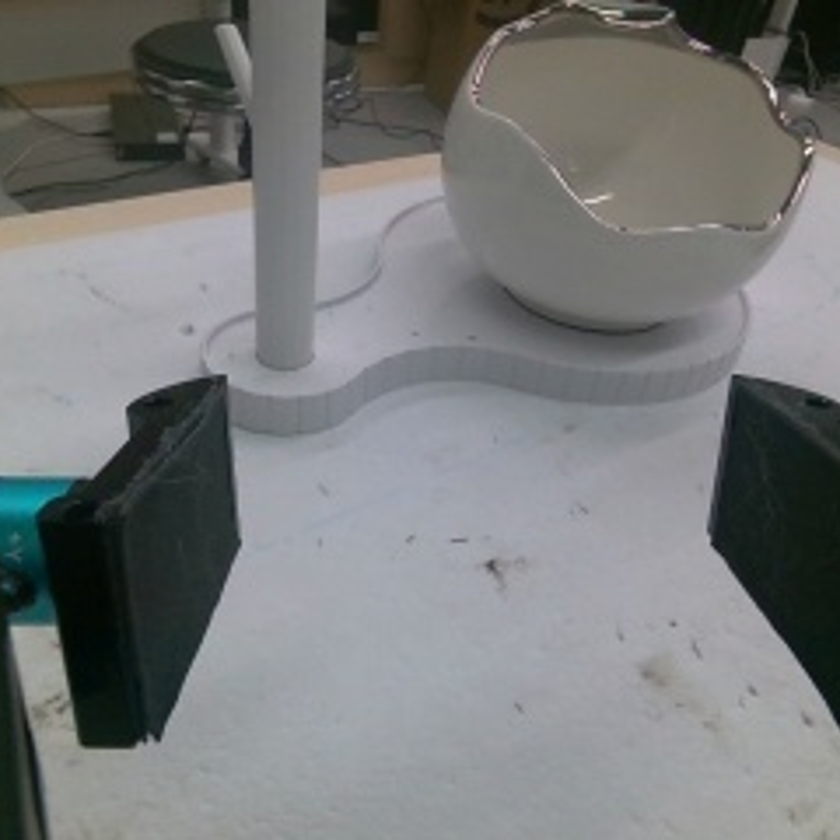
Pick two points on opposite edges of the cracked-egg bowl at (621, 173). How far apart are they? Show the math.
True span ≈ 12.8 cm
Opposite edges: (471, 69), (758, 269)
Span in the image = √((758 - 471)² + (269 - 69)²) = 350 px
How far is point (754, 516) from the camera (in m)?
0.10
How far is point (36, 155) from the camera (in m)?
1.98
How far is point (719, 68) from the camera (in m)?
0.31
